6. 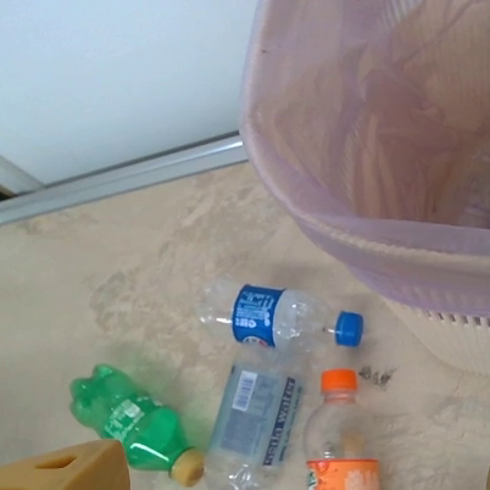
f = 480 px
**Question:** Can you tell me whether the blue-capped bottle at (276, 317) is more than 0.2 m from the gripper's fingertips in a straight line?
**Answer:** yep

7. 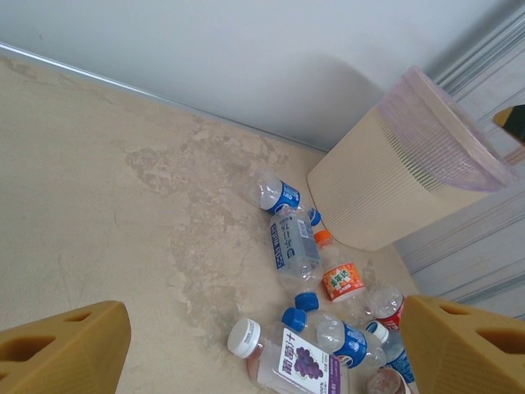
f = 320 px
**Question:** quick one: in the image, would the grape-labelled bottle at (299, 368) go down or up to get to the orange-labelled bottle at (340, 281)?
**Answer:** up

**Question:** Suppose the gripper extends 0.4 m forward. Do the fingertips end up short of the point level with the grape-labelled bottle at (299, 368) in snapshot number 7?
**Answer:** nope

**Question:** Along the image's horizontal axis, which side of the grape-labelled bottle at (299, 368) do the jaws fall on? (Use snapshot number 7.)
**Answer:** left

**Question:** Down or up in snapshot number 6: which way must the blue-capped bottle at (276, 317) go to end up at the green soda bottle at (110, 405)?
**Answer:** down

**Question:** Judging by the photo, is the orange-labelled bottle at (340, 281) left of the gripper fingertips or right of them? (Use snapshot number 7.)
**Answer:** right

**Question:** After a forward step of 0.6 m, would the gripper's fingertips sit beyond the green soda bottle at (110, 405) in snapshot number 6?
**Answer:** yep

